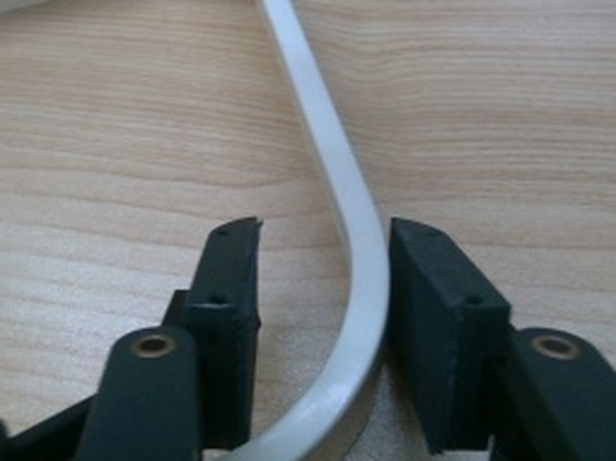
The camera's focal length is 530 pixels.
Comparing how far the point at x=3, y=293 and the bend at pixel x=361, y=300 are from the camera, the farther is the point at x=3, y=293.
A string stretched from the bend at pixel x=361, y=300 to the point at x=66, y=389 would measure 7.3 centimeters.
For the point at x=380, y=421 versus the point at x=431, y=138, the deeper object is the point at x=431, y=138.
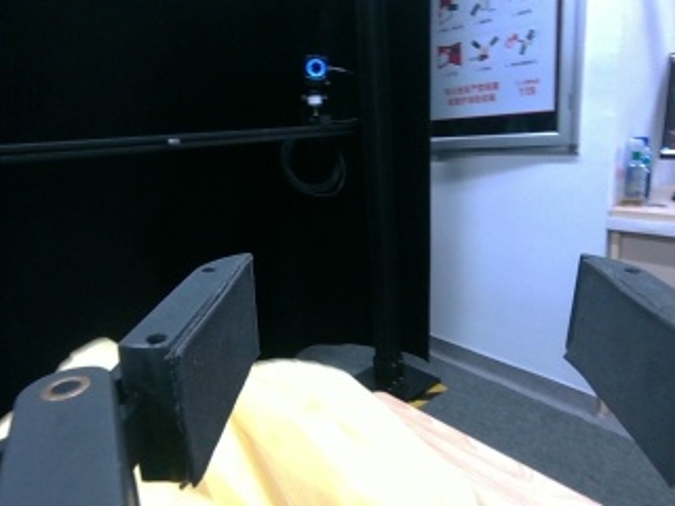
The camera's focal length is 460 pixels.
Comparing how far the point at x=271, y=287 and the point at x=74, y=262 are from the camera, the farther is the point at x=271, y=287.
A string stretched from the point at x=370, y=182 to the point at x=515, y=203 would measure 52.4 centimeters.
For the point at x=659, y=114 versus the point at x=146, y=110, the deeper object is the point at x=659, y=114.
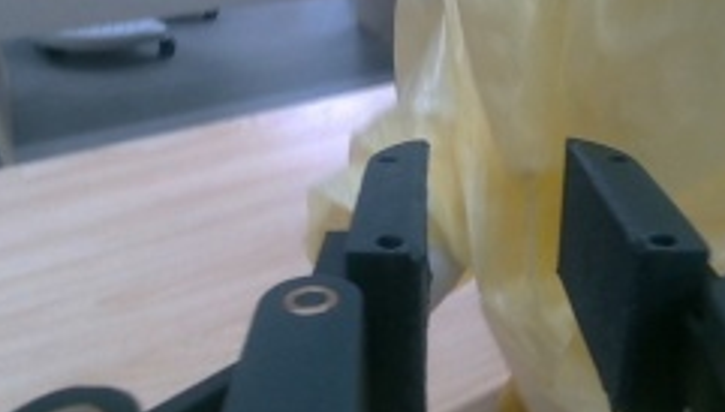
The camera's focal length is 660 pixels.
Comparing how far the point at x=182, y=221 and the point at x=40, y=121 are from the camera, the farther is the point at x=40, y=121.
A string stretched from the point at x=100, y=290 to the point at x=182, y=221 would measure 7.5 centimeters.
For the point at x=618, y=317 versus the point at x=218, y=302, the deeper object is the point at x=218, y=302.
